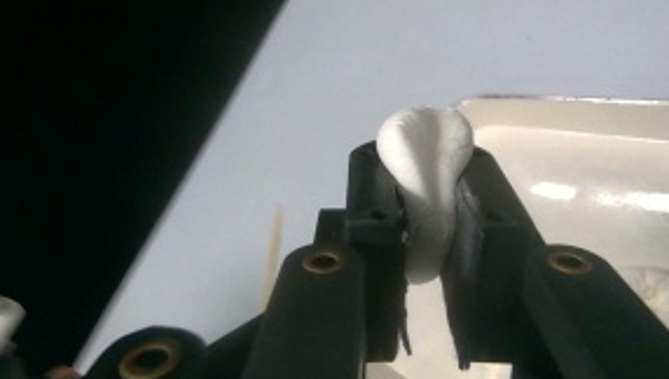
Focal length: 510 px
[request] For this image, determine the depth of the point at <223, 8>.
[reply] Approximately 108.7 cm.
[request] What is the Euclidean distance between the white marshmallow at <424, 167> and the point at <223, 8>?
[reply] Approximately 109.2 cm.
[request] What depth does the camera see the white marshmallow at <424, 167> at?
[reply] Approximately 9.9 cm.
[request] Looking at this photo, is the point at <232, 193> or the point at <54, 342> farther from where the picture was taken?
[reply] The point at <54, 342>.
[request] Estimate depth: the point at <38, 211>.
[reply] Approximately 101.0 cm.
